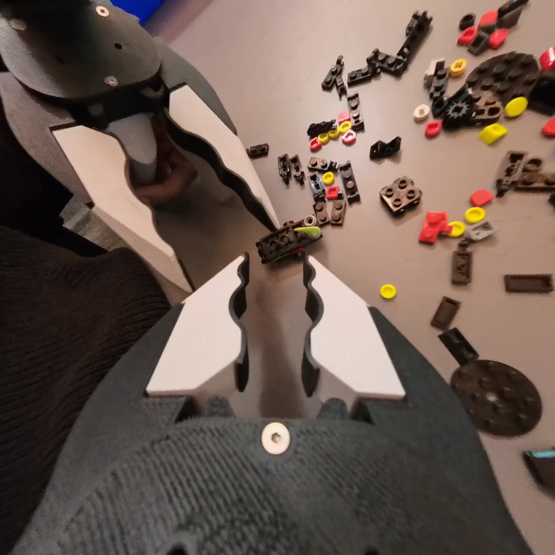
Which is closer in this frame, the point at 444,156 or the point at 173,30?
the point at 444,156

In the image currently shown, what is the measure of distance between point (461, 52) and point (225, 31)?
0.228 m

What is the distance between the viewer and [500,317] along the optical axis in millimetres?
113

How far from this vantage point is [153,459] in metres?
0.047

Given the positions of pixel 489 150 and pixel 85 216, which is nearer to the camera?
pixel 489 150

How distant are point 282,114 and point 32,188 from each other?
27.8 cm

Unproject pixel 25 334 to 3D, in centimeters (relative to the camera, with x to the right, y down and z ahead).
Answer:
(-17.9, 4.0, 16.6)

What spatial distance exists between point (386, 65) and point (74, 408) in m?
0.303

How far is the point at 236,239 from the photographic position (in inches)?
7.50

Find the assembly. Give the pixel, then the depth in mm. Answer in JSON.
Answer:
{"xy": [282, 243], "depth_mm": 154}

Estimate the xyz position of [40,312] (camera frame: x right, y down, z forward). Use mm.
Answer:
(-185, 27, 182)

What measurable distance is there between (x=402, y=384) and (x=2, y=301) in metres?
0.264

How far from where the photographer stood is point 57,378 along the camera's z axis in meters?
0.154

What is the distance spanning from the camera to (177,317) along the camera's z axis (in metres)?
0.086

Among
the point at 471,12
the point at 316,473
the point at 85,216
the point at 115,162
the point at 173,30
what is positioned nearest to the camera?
the point at 316,473

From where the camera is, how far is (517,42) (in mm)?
130

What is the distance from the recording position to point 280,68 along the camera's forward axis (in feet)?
0.663

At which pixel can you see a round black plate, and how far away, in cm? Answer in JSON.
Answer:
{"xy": [495, 396], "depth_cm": 10.7}

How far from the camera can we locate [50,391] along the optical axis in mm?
148
